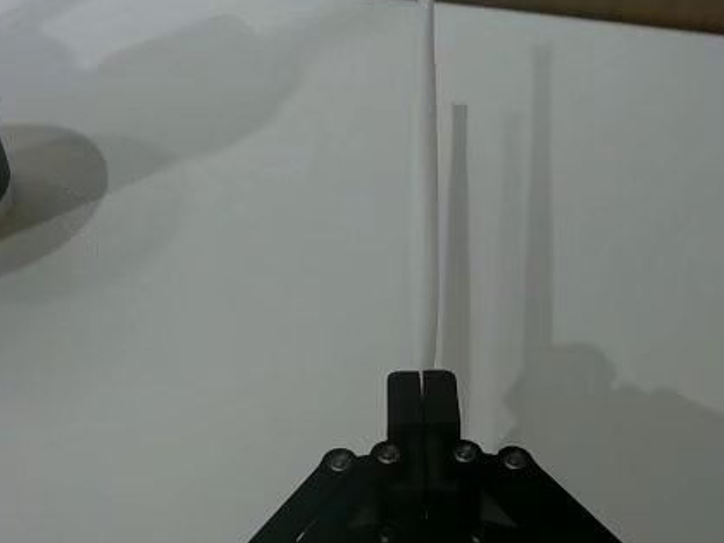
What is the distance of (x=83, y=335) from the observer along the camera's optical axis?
238 millimetres

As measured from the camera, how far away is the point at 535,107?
31.7 centimetres

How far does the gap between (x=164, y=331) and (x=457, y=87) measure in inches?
7.26

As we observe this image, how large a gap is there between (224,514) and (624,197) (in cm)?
19.6

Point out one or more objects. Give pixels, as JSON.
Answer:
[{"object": "straw", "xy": [430, 162]}]

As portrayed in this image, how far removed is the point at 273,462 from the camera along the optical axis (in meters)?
0.207

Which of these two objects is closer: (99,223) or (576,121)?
(99,223)

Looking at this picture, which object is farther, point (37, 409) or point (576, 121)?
point (576, 121)

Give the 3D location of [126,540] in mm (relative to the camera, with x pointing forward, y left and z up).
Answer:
(193, 65, -74)

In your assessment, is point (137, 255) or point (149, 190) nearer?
point (137, 255)

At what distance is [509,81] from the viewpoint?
0.330 metres

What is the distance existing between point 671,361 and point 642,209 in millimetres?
73

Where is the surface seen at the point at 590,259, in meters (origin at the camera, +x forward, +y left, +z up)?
(0.257, -0.087, 0.005)

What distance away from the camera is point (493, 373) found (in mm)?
226

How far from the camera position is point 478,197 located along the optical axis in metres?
0.279

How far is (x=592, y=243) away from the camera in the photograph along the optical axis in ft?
0.857

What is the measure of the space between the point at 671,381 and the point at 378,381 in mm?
96

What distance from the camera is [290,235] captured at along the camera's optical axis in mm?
267
